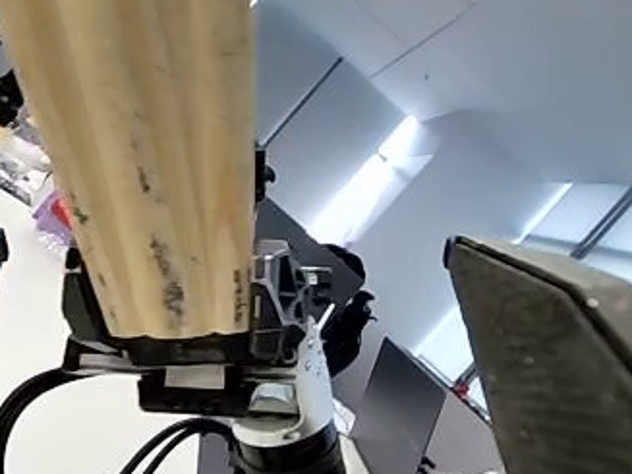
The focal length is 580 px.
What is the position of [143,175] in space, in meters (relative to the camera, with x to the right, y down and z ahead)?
(-0.031, -0.011, 0.102)

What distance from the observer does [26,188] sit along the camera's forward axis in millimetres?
891

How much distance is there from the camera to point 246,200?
0.112 meters

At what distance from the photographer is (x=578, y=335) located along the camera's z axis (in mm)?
68

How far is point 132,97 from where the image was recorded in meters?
0.092

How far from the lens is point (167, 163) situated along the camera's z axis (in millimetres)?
101

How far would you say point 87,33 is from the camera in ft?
0.283

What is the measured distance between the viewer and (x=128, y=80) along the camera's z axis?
0.089 m

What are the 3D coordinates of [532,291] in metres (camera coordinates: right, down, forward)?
(0.027, 0.007, 0.079)

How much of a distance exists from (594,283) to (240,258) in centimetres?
7.0

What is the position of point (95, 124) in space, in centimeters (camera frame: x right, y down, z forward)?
(-3.7, -1.9, 9.5)

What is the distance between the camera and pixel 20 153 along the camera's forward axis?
3.165ft

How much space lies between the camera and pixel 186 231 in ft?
0.372
